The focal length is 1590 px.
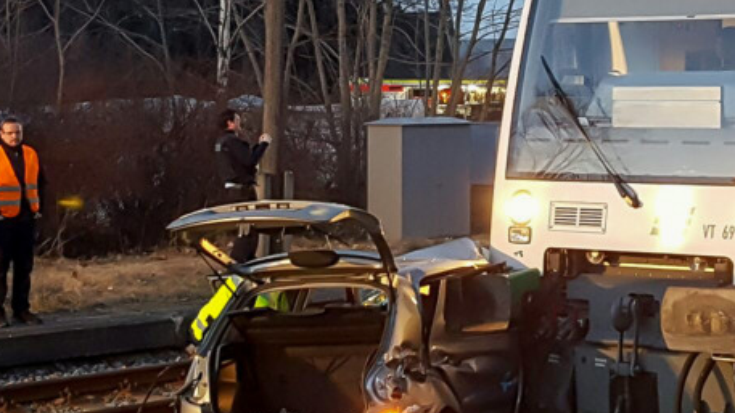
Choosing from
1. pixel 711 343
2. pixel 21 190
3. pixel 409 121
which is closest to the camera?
pixel 711 343

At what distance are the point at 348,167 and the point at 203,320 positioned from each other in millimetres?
15350

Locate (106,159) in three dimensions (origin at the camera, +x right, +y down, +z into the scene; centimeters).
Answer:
(-366, -65, 2253)

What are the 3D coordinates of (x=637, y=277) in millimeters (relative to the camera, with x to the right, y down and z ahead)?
(1534, 402, 8960)

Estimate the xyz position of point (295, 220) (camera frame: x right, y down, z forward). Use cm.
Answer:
(-36, 7, 790)

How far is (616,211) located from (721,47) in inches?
43.4

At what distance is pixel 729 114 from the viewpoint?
8.79m

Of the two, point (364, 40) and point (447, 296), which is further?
point (364, 40)

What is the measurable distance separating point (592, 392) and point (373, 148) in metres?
12.2

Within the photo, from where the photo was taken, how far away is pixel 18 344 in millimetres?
14244

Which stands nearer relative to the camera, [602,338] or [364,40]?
[602,338]

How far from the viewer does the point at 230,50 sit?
28364mm

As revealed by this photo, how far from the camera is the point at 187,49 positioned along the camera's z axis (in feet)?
119

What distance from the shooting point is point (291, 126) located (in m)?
25.7

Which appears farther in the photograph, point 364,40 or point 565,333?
point 364,40

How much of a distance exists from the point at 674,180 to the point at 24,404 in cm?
593

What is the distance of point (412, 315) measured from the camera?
26.8 feet

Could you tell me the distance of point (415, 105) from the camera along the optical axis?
30.0m

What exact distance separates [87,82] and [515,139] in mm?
15303

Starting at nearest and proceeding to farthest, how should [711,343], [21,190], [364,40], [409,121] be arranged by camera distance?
1. [711,343]
2. [21,190]
3. [409,121]
4. [364,40]

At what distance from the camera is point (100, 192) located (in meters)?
22.5

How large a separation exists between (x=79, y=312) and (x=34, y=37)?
1488 centimetres

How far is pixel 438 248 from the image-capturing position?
9.98 m
